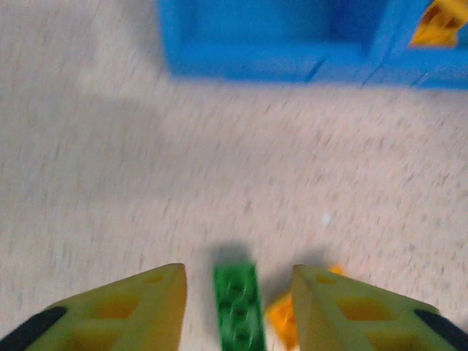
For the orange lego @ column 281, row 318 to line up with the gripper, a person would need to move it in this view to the left.
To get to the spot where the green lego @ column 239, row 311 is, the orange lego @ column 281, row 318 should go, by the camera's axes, 2.9 cm to the left, 0.5 cm up and 0.1 cm back.
